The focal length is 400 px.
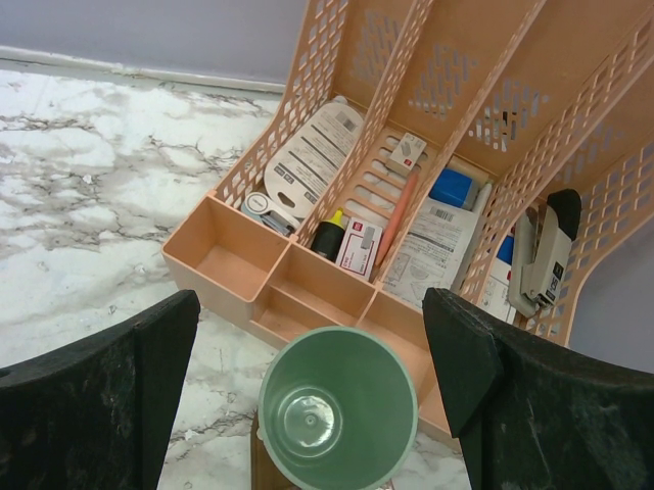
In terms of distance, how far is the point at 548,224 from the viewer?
42.1 cm

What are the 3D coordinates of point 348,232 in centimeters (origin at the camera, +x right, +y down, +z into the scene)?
(2.1, -1.5, 42.3)

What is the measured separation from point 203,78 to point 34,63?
19.9 cm

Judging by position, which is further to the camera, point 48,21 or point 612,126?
point 48,21

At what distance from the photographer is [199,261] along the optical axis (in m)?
0.392

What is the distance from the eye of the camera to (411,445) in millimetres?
212

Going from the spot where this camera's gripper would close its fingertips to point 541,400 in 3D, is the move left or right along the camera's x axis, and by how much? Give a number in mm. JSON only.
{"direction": "right", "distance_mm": 44}

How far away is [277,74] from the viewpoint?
53.2 centimetres

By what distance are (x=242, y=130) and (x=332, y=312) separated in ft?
0.834

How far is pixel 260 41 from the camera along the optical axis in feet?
1.608

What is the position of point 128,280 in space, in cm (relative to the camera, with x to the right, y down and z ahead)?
(-19.0, 3.2, 38.0)

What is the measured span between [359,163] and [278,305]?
0.206 m

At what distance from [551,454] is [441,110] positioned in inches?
17.76

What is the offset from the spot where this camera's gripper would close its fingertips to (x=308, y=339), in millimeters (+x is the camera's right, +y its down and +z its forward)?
(-5, 35, 84)

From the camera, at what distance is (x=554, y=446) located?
67 mm

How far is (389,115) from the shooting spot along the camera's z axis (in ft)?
1.659

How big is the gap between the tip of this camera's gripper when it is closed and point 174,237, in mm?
203

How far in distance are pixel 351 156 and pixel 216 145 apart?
0.177m

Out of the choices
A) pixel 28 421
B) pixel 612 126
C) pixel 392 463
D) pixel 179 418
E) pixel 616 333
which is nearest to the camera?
pixel 28 421

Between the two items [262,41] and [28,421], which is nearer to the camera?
[28,421]

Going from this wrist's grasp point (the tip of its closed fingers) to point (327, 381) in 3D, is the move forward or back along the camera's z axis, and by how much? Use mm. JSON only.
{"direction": "forward", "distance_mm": 169}

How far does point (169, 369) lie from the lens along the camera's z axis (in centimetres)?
11.9

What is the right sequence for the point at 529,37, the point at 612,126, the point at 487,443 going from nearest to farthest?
the point at 487,443
the point at 529,37
the point at 612,126

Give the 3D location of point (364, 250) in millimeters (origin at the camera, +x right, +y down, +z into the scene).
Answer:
(36, 4, 415)

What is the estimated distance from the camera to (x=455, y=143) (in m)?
0.356

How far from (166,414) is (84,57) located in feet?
1.799

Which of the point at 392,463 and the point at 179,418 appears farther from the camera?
the point at 179,418
